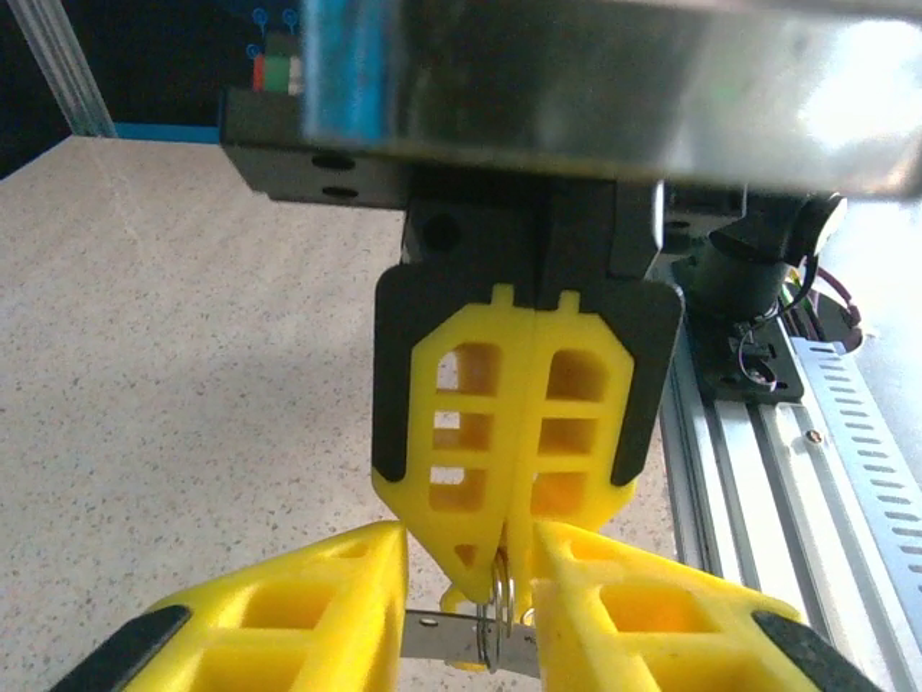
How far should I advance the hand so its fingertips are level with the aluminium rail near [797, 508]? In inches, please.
7.3 inches
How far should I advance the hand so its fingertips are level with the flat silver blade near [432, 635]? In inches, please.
0.5 inches
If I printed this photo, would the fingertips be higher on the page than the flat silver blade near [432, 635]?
yes
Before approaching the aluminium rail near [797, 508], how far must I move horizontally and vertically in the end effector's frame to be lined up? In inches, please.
right 7.7 inches, down 6.4 inches
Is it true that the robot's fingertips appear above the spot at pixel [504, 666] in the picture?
yes
